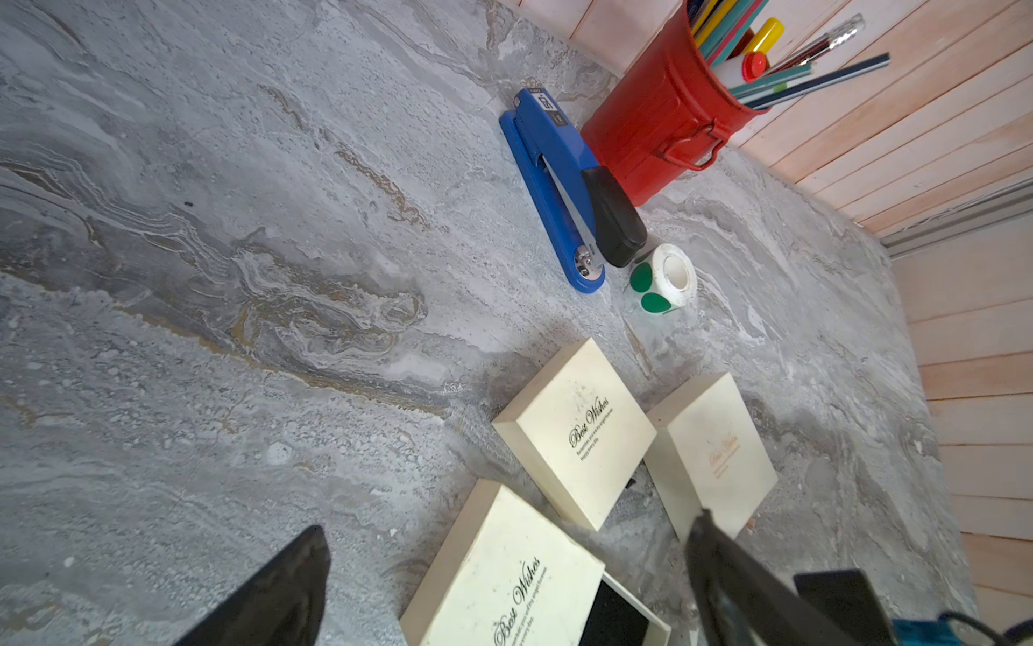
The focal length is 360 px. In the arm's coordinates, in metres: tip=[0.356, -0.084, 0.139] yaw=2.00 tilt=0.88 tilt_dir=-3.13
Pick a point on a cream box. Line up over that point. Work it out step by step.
Cream box: pixel (708, 463)
Spot straight below the gripper: (408, 493)
Gap right in the image ≈ 0.204 m
Gap up in the image ≈ 0.012 m
Image right, in the arm's axes = (cos(yaw), sin(yaw)) = (cos(2.00), sin(2.00)) = (-0.416, 0.909)
Image up, in the arm's axes = (-sin(yaw), cos(yaw)) = (-0.909, -0.416)
Move = gap right × image right + gap up × image up = 0.204 × (-0.416, 0.909) + 0.012 × (-0.909, -0.416) = (-0.096, 0.180) m
New position = tip + move = (0.356, -0.084) + (-0.096, 0.180) = (0.260, 0.096) m
Length of the move = √((-0.096)² + 0.180²) = 0.204 m
Lined up already (within 0.02 m)? 0.204 ≥ 0.02, so no
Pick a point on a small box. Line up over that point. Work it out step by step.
Small box: pixel (575, 427)
Spot straight below the gripper: (408, 493)
Gap right in the image ≈ 0.089 m
Gap up in the image ≈ 0.033 m
Image right, in the arm's axes = (cos(yaw), sin(yaw)) = (cos(2.00), sin(2.00)) = (-0.416, 0.909)
Image up, in the arm's axes = (-sin(yaw), cos(yaw)) = (-0.909, -0.416)
Move = gap right × image right + gap up × image up = 0.089 × (-0.416, 0.909) + 0.033 × (-0.909, -0.416) = (-0.067, 0.067) m
New position = tip + move = (0.356, -0.084) + (-0.067, 0.067) = (0.289, -0.017) m
Length of the move = √((-0.067)² + 0.067²) = 0.095 m
Lined up already (within 0.02 m)? 0.095 ≥ 0.02, so no
